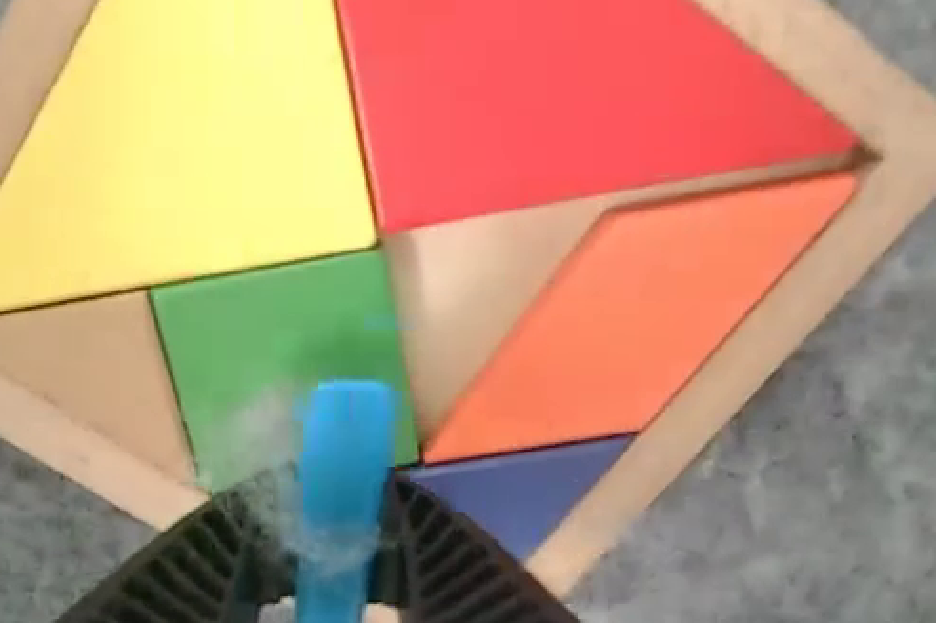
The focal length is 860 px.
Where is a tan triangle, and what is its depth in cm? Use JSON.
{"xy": [86, 355], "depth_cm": 13.4}
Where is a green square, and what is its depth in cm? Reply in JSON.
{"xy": [252, 340], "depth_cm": 13.2}
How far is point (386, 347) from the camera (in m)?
0.132
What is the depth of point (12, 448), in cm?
15.1
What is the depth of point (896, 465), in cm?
14.6
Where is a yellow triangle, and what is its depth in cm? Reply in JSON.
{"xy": [193, 145], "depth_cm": 12.3}
